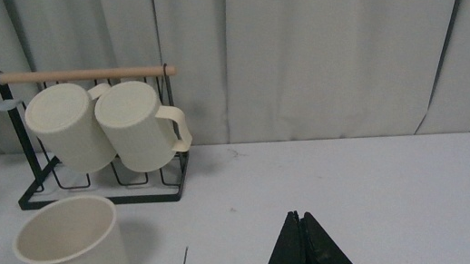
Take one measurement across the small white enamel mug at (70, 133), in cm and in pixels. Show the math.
Real size: about 11.2 cm
Edge pixels: (65, 83), (74, 170)
Size in the image = sqrt((74 - 65)^2 + (170 - 83)^2) = 87 px
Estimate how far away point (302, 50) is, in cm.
53.9
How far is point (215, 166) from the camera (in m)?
0.586
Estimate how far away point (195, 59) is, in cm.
53.6
